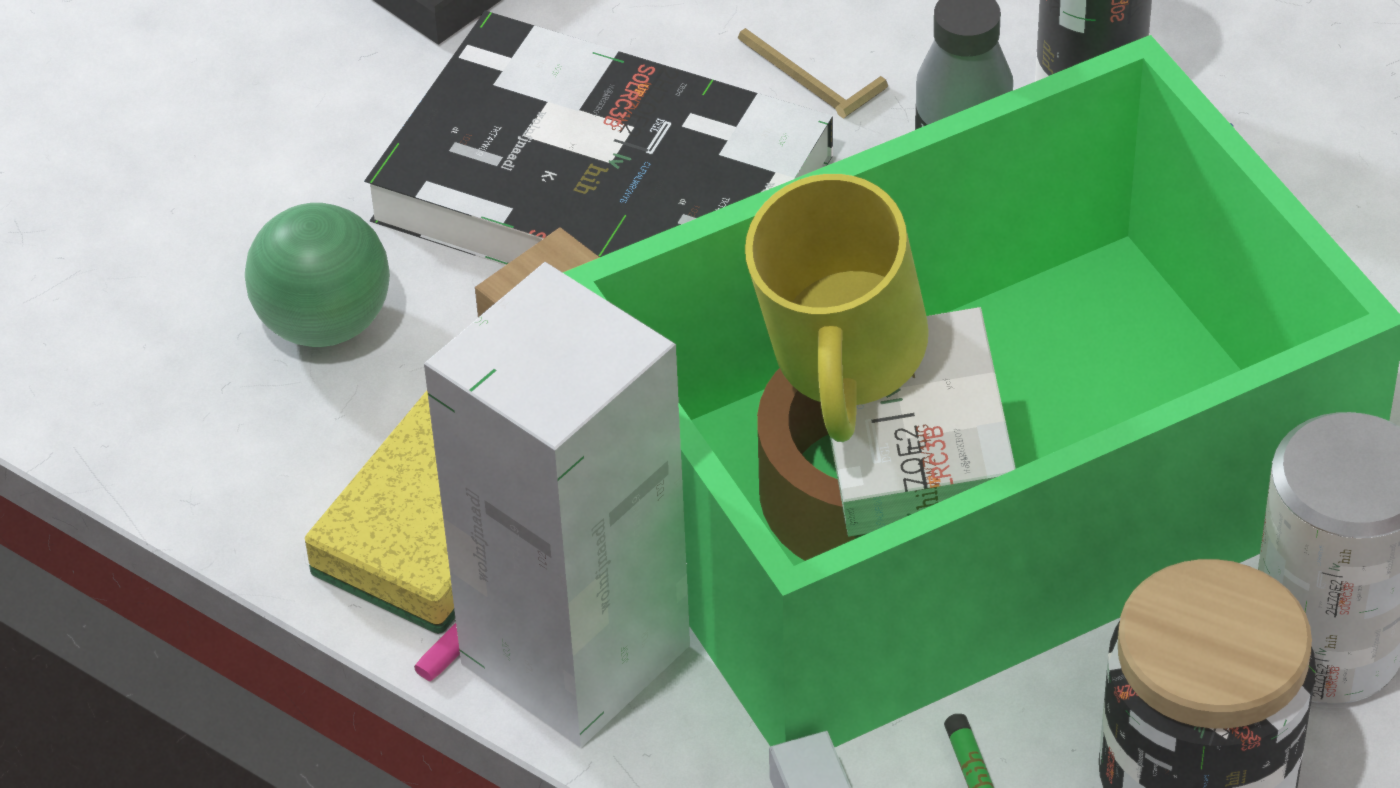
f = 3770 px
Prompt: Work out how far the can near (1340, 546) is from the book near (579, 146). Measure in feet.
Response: 1.5 feet.

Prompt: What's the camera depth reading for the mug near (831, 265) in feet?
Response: 5.4 feet.

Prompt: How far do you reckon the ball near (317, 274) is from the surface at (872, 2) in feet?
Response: 1.2 feet.

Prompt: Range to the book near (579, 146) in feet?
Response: 5.9 feet.

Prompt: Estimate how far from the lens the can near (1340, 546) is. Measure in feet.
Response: 5.0 feet.

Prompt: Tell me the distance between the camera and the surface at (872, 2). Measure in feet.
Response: 6.2 feet.

